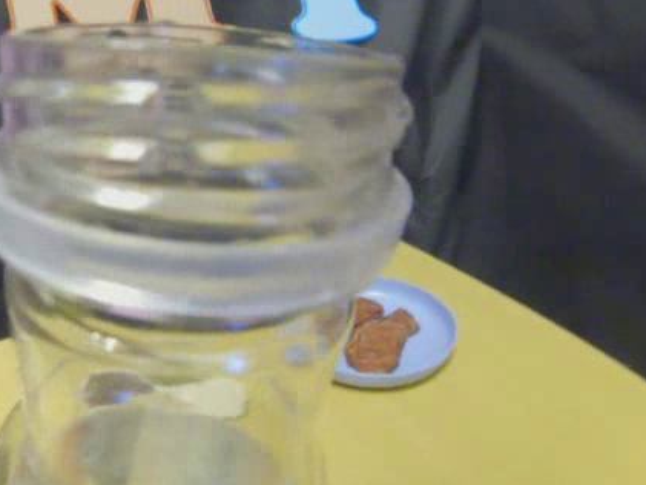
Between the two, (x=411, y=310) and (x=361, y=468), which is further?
(x=411, y=310)

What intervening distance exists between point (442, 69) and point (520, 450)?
79.9cm

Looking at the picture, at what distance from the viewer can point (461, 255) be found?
1066 millimetres

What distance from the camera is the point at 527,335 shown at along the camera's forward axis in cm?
57.6

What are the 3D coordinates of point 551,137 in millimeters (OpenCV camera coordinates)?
(493, -253, 954)

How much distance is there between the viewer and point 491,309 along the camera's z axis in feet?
2.07

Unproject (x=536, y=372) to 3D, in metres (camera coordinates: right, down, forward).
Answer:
(0.245, 0.147, 0.505)

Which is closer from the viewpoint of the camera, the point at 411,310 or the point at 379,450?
the point at 379,450

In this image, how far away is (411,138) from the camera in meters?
0.94

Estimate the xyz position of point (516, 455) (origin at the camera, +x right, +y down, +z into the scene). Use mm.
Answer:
(188, 199, 390)

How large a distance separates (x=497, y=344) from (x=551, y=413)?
0.436ft

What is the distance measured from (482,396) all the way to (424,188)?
58.6cm

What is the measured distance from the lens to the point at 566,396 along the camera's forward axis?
1.510ft

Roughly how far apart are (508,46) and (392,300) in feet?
2.42

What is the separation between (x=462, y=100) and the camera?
0.96 meters

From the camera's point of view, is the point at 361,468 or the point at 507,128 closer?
the point at 361,468

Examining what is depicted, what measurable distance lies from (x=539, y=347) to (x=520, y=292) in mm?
542

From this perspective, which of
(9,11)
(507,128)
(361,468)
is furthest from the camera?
(507,128)

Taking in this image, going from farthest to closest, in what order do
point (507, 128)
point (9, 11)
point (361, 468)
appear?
point (507, 128) > point (9, 11) > point (361, 468)

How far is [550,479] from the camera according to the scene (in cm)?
35.4

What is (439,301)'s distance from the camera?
1.902 ft

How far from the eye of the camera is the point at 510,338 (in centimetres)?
57.1

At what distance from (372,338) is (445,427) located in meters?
0.14
